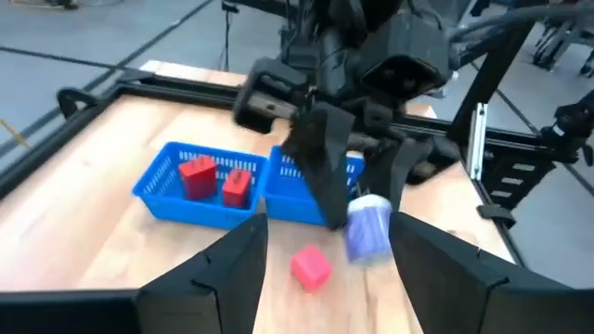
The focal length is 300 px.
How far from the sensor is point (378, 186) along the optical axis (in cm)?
22.2

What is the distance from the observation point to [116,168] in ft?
1.532

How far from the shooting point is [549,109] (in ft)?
9.301

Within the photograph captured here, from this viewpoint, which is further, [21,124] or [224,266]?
[21,124]

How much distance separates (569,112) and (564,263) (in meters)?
1.392

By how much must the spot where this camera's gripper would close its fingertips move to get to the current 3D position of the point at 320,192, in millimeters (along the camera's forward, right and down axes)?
(87, 4, -4)

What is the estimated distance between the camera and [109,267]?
1.142 feet

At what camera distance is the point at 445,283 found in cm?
7.3

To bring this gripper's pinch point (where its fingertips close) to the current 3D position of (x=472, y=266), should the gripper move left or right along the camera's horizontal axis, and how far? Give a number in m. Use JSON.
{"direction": "right", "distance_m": 0.028}

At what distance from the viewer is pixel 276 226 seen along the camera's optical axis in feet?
1.395

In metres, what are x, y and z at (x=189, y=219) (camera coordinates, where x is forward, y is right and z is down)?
(0.396, -0.145, 0.065)

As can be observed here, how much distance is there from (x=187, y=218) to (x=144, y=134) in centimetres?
23.0

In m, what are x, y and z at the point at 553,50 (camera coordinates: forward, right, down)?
(3.537, 3.020, -1.421)

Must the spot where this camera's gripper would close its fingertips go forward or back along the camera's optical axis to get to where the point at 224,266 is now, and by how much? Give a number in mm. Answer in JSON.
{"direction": "back", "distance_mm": 42}

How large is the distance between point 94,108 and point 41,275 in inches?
13.22

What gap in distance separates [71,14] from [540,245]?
455.9cm

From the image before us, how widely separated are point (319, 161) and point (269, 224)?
0.804 ft

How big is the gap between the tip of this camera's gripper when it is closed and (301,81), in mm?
115

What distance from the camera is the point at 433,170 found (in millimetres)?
258

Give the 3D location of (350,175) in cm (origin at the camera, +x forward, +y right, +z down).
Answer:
(48.2, 8.1, 0.9)

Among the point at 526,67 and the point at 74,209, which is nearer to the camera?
the point at 74,209

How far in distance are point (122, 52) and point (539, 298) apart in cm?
328.6

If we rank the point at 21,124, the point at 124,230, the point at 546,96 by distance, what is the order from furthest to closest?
the point at 546,96 > the point at 21,124 > the point at 124,230

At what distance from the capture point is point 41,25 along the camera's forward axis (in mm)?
2876

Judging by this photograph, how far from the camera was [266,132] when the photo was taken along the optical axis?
240 millimetres

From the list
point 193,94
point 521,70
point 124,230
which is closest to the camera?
point 124,230

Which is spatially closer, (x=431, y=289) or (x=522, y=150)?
(x=431, y=289)
